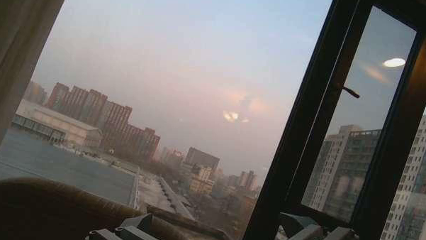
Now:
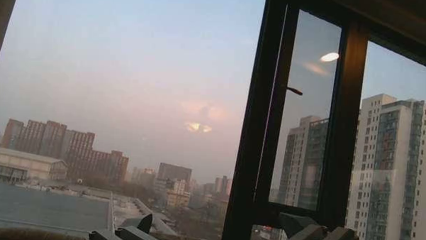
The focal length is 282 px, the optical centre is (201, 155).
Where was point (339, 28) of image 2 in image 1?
[414, 31]
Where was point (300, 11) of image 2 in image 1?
[373, 7]
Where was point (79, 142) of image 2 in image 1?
[116, 114]
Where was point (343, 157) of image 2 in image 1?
[386, 175]
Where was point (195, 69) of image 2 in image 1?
[243, 57]
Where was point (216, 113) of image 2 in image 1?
[257, 106]
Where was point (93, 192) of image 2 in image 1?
[122, 164]
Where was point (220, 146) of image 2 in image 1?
[255, 140]
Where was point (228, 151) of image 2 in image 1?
[263, 147]
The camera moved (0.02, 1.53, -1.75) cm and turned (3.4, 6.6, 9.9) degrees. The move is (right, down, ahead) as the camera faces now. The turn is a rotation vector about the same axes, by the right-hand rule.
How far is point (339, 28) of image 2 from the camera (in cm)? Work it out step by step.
In image 1: (414, 31)
Lens distortion: small
Without the rotation = (414, 31) rotated by (-3.4, -6.6, -9.9) degrees = (342, 30)
Disparity in x = 342 - 339 = 3 px, too small to triangulate
Depth ≈ 104.2 cm
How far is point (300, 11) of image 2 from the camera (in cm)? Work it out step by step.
In image 1: (373, 7)
Lens distortion: small
Without the rotation = (373, 7) rotated by (-3.4, -6.6, -9.9) degrees = (303, 13)
Disparity in x = 303 - 300 = 3 px, too small to triangulate
Depth ≈ 99.6 cm
